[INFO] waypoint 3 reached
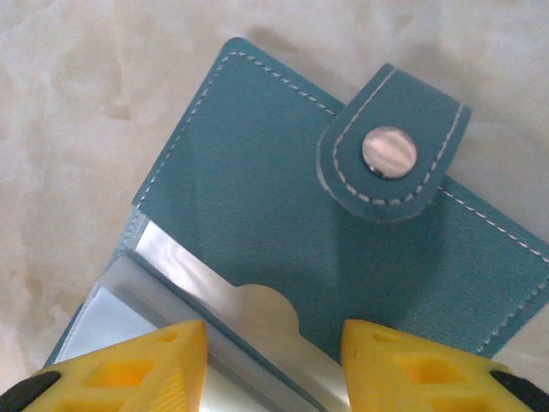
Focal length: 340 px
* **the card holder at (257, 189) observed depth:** 9.0 cm
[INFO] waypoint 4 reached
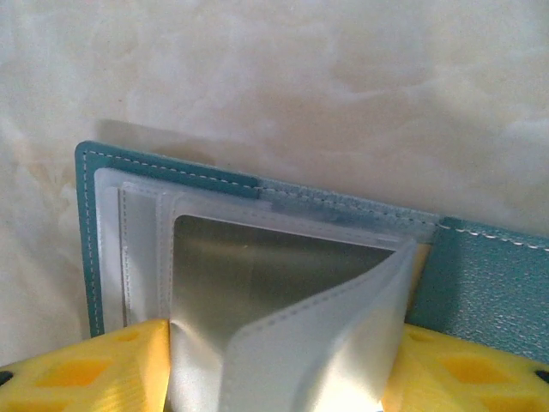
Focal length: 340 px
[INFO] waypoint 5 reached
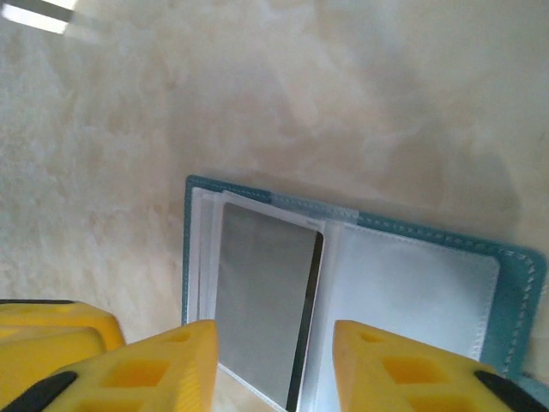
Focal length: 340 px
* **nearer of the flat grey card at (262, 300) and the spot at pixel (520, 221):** the spot at pixel (520, 221)
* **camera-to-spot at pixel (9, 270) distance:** 44.1 cm
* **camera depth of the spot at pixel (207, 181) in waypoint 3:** 9.4 cm
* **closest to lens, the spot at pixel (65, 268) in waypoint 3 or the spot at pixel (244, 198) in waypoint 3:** the spot at pixel (244, 198) in waypoint 3
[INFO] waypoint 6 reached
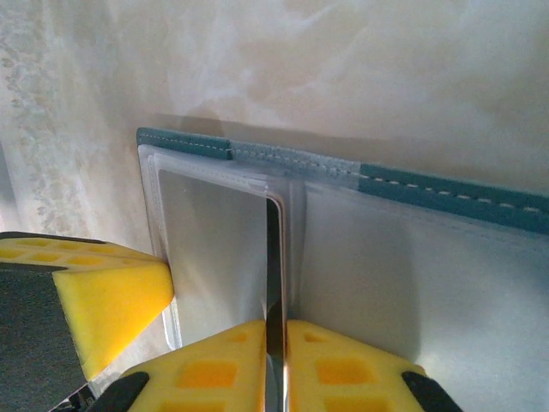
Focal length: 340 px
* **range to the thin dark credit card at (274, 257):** 8.9 cm
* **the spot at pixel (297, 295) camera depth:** 9.3 cm
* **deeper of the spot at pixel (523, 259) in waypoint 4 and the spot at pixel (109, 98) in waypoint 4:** the spot at pixel (109, 98) in waypoint 4
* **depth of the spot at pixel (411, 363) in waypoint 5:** 7.1 cm
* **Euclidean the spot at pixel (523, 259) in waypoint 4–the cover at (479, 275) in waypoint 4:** 0.9 cm
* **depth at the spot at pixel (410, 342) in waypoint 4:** 7.6 cm
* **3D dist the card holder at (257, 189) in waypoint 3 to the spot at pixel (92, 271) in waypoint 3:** 7.4 cm
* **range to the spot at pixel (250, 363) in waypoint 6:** 6.7 cm
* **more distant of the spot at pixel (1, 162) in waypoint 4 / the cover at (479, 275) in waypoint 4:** the spot at pixel (1, 162) in waypoint 4
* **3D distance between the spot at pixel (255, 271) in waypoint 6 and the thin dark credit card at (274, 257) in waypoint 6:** 1.2 cm
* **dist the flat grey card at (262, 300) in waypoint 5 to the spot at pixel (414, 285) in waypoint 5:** 7.0 cm
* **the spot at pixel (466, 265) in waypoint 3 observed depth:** 8.2 cm
